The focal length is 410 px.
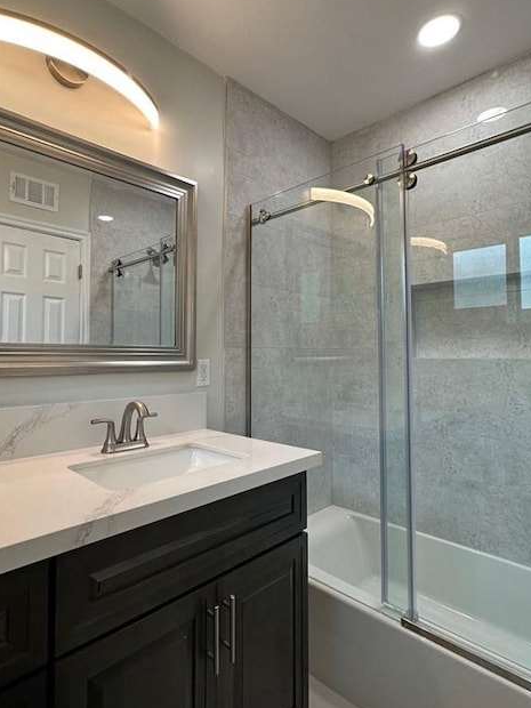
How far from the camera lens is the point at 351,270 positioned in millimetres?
2011

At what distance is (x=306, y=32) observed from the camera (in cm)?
158

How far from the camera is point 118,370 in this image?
4.50 ft

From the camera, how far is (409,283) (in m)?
1.75

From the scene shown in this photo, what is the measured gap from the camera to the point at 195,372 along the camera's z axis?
64.4 inches

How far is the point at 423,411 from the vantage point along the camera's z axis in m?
2.00

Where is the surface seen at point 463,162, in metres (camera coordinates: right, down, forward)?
(0.86, -0.85, 1.85)

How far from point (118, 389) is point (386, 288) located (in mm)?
1203

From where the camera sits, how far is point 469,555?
1.91m

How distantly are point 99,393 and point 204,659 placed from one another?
2.63ft

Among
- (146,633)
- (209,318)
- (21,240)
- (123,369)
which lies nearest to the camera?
(146,633)

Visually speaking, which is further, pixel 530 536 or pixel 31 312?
pixel 530 536

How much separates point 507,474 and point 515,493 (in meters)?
0.08

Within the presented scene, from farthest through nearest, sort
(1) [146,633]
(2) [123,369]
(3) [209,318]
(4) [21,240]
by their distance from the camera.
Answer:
(3) [209,318], (2) [123,369], (4) [21,240], (1) [146,633]

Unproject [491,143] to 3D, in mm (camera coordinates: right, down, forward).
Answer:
(831, -785, 1563)

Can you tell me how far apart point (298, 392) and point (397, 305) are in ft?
2.08

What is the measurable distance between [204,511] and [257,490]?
0.59 ft

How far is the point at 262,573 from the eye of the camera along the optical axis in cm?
109

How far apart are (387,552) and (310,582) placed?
0.33m

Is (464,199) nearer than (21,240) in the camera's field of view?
No

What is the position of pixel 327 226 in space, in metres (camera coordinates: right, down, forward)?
(0.30, -0.63, 2.02)

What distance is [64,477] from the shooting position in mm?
970
